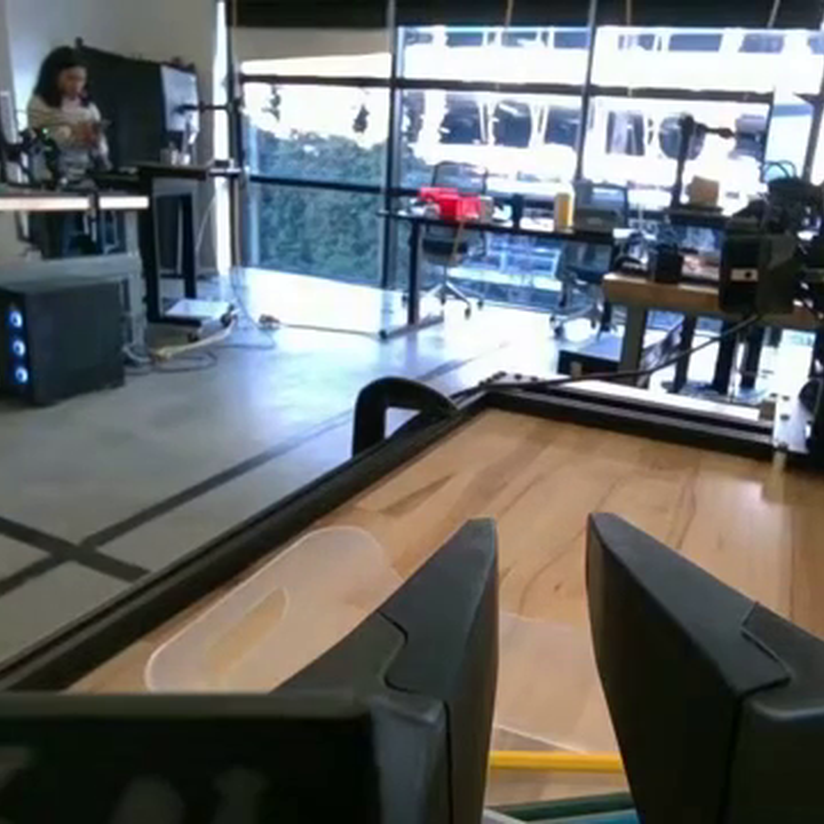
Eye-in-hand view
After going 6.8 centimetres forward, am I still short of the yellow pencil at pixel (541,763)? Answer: Yes.
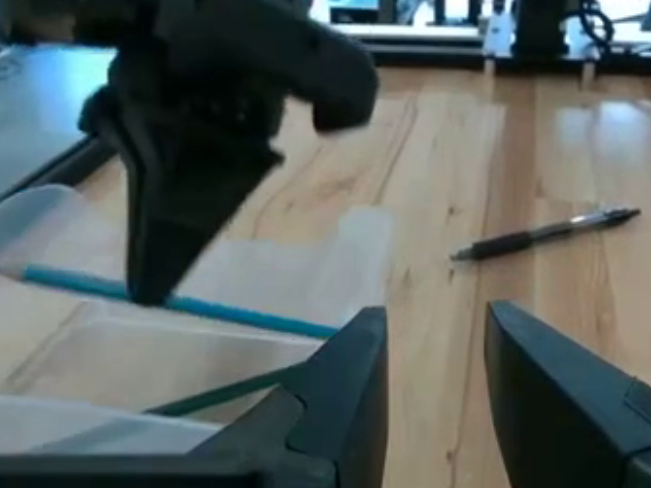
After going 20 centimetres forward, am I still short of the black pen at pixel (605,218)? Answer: Yes.
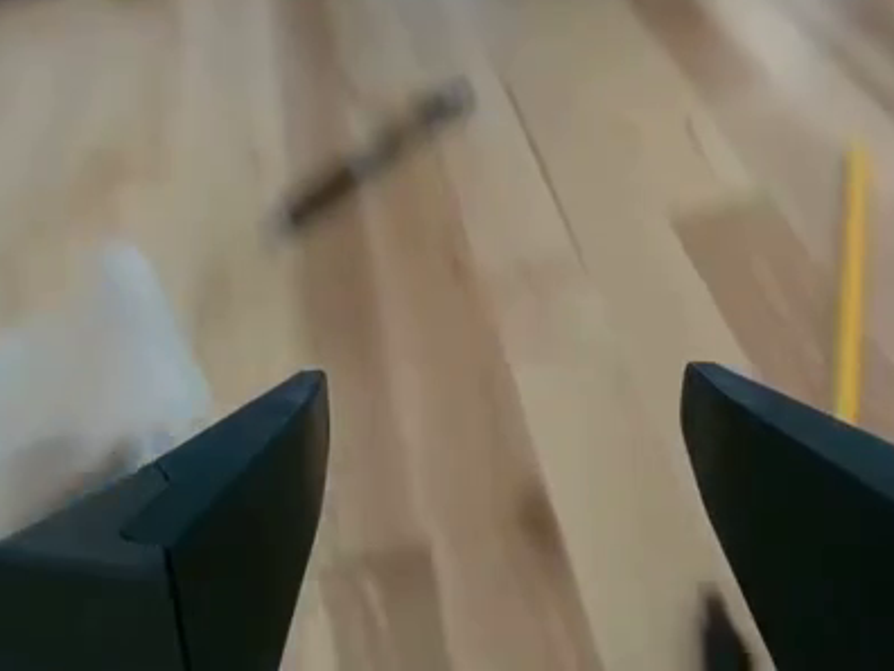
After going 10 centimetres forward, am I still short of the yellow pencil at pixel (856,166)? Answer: Yes.
